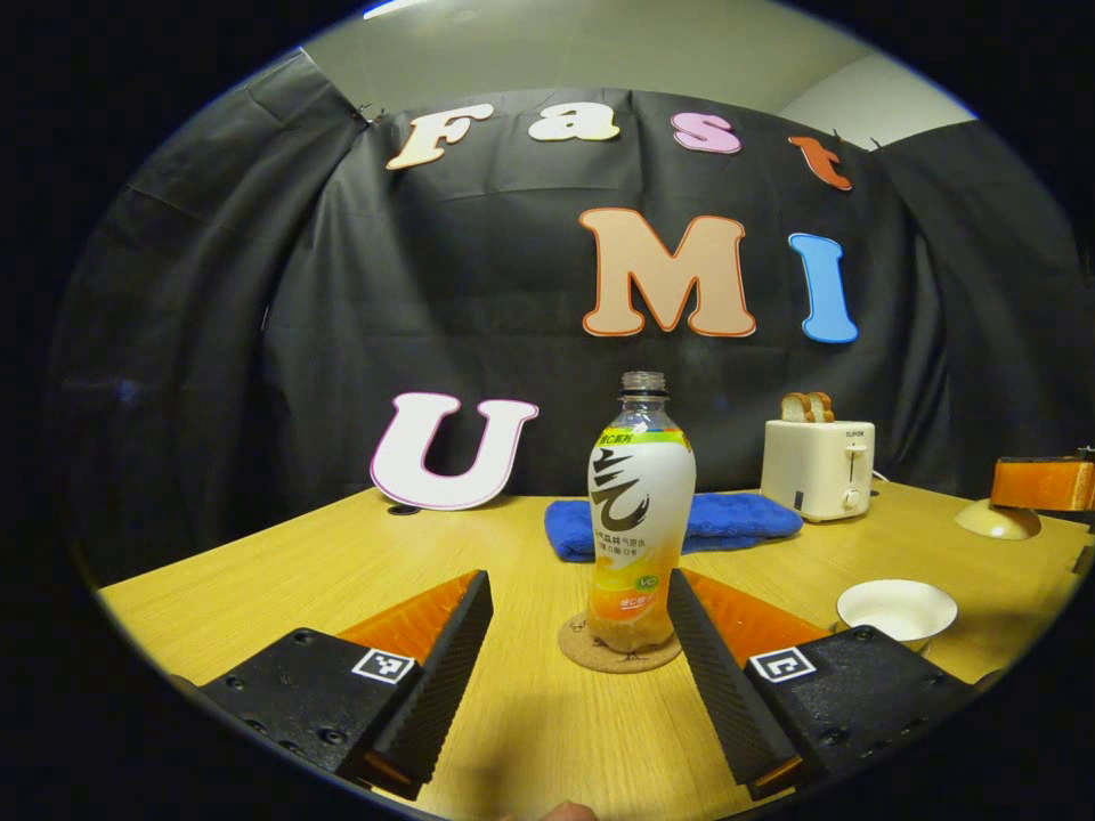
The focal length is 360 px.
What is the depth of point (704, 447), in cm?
68.2
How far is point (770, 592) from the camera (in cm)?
26.0
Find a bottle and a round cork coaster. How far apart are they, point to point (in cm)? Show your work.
Bottle: pixel (640, 465), depth ≈ 18.1 cm
Round cork coaster: pixel (584, 648), depth ≈ 19.5 cm
Offset in the image plane ≈ 14.7 cm
Depth offset = 19.5 - 18.1 = 1.4 cm
Straight-line distance = √(offset in the image plane² + depth offset²) = √(14.7² + 1.4²) = 14.8 cm
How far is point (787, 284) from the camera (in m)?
0.67
